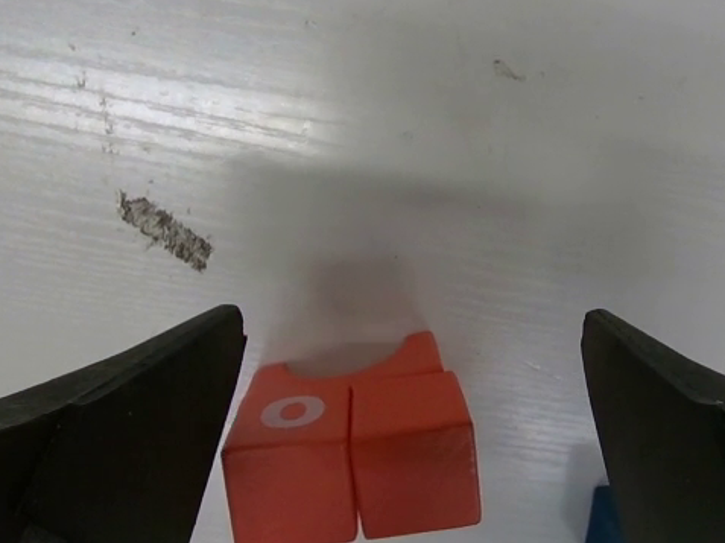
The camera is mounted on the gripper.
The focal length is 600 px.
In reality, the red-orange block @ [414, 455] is 3 centimetres wide.
